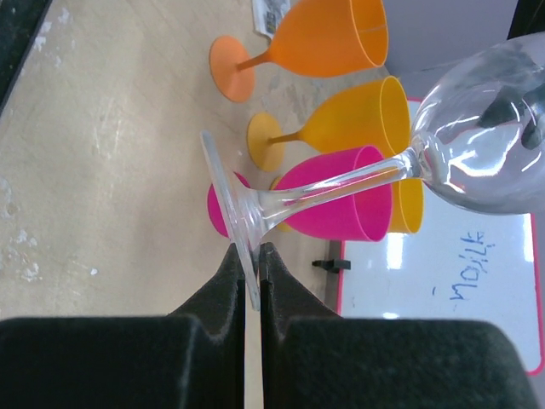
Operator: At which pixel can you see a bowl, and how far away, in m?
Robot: I can't see the bowl here.
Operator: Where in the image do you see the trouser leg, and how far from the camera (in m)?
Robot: This photo doesn't show any trouser leg.
